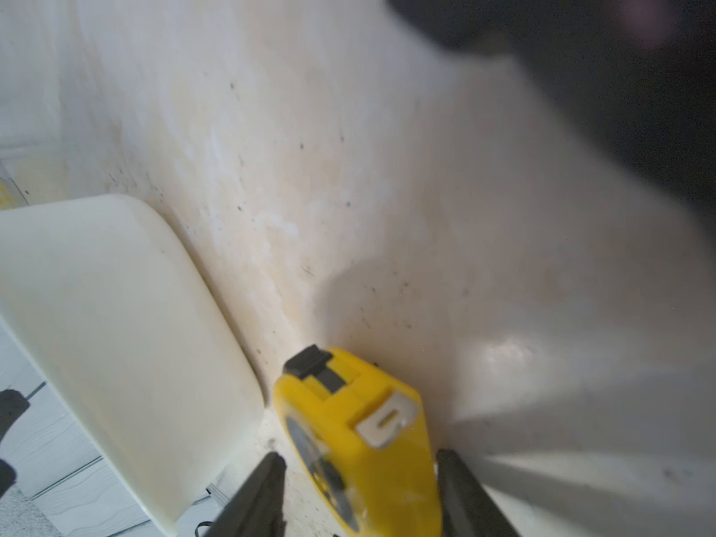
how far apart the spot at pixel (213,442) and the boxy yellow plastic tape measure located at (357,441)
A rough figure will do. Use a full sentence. Taking depth into account, the spot at pixel (213,442) and the boxy yellow plastic tape measure located at (357,441) are 4 inches apart.
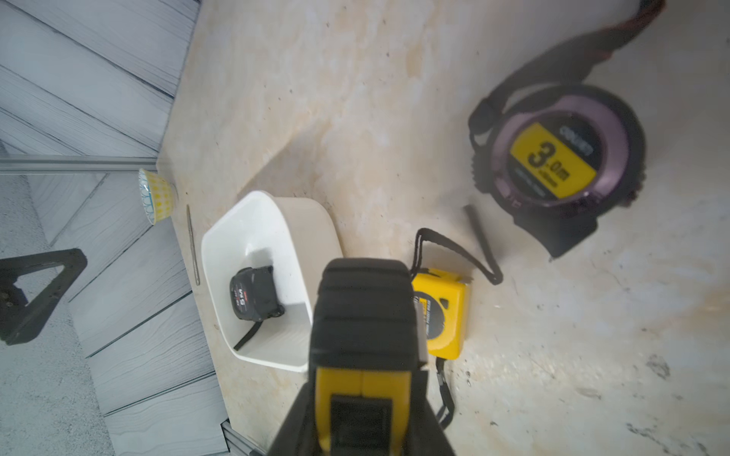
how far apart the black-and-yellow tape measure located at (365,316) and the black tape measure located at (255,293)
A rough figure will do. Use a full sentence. Taking depth into account, the black-and-yellow tape measure located at (365,316) and the black tape measure located at (255,293) are 12 inches apart.
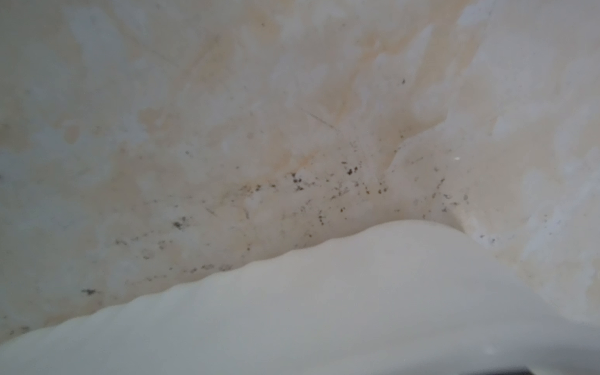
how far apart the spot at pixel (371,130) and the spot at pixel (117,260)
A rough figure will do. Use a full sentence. Taking depth into account, the spot at pixel (371,130) and the spot at pixel (117,260) are 4 inches apart.
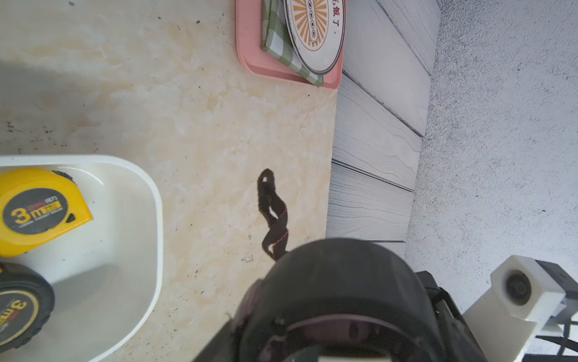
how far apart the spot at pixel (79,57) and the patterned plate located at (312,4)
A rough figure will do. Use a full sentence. Taking depth into account, the spot at pixel (79,57) and the patterned plate located at (312,4) are 13 inches apart.
